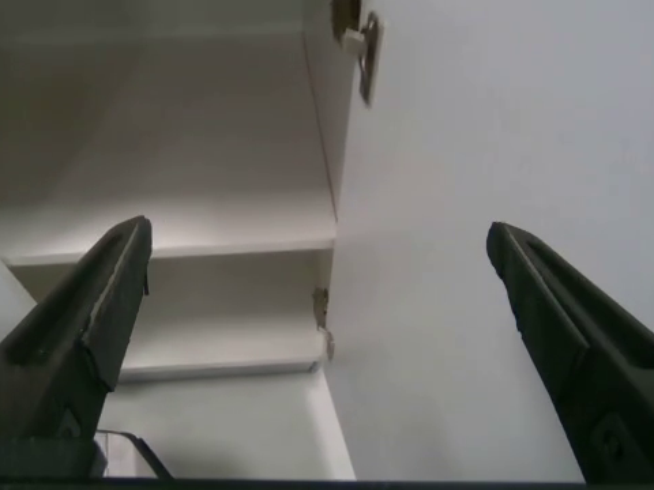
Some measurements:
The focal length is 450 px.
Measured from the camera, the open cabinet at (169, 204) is 20.4 in away.
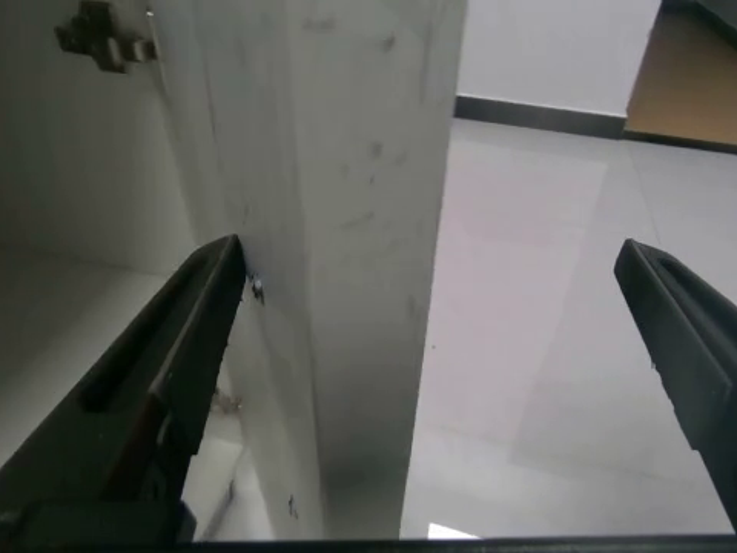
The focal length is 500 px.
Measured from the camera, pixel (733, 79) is 73.6 in away.
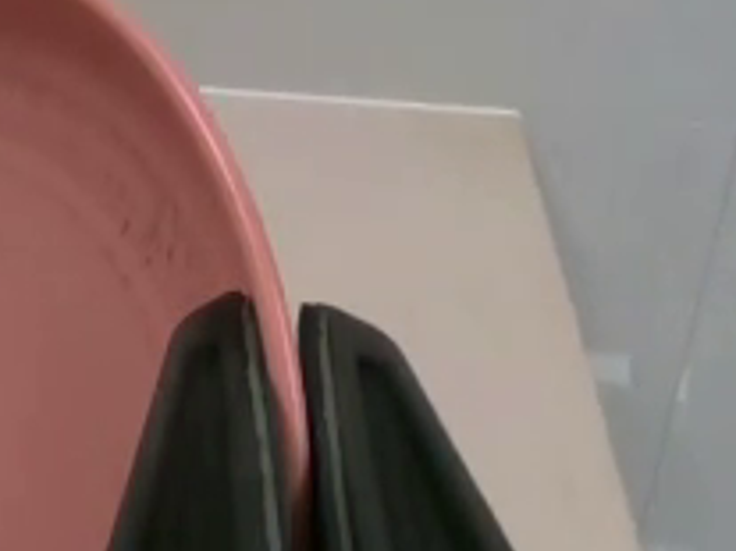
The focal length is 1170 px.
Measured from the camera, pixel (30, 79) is 5.9 in away.
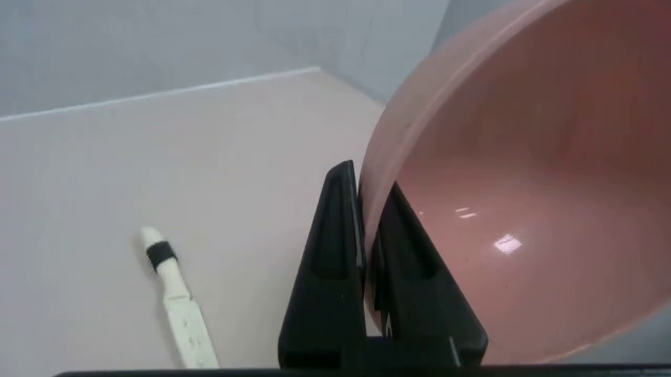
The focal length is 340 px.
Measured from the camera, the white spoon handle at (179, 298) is 12.1 in away.
